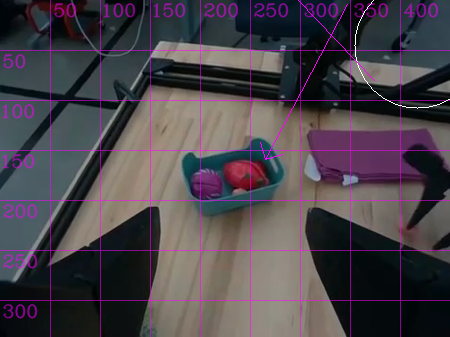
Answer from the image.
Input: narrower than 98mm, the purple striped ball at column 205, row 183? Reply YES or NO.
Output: YES.
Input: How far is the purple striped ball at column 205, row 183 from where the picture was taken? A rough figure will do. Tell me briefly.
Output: The camera sees the purple striped ball at column 205, row 183 at a depth of 482mm.
